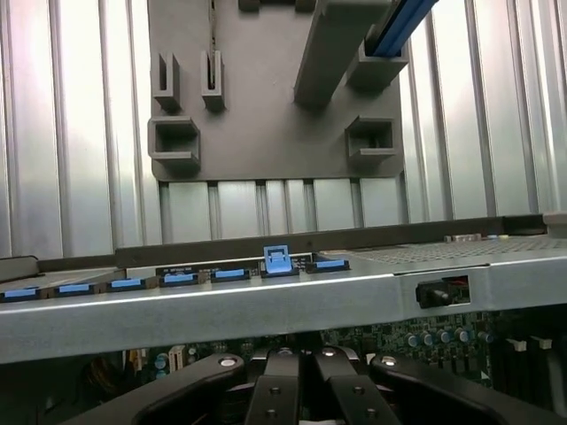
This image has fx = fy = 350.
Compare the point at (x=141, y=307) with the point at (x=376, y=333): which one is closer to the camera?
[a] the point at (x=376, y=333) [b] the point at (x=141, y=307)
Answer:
b
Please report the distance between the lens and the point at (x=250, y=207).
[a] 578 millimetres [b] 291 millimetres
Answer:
b
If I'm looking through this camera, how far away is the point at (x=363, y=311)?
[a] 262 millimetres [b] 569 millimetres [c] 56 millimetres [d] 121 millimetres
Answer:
d
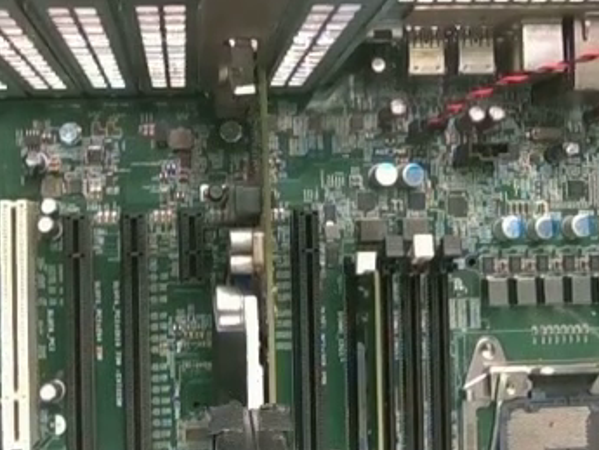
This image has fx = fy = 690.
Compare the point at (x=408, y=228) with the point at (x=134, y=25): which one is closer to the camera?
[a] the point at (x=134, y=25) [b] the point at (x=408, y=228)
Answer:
a
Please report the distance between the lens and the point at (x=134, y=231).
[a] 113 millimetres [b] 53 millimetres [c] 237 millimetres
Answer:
c
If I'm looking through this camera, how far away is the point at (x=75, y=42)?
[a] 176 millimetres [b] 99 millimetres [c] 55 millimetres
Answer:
a
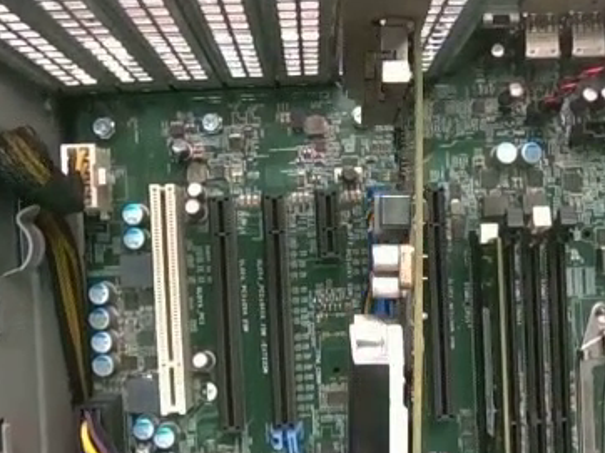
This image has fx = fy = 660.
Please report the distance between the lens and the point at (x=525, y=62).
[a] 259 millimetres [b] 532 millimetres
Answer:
a
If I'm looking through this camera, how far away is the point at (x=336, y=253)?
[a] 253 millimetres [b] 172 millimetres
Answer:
a
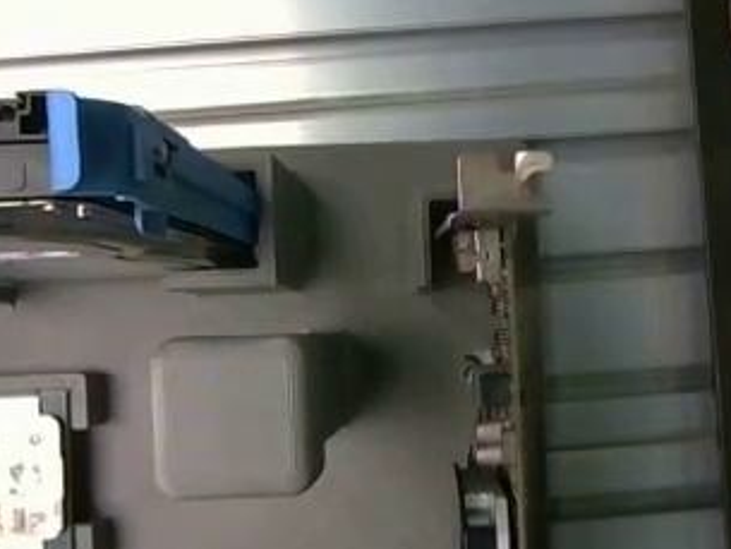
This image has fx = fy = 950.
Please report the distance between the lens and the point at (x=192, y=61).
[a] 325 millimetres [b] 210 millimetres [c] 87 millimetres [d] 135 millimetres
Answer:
a
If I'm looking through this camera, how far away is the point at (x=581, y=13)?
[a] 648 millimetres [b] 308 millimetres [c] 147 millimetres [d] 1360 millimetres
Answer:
b
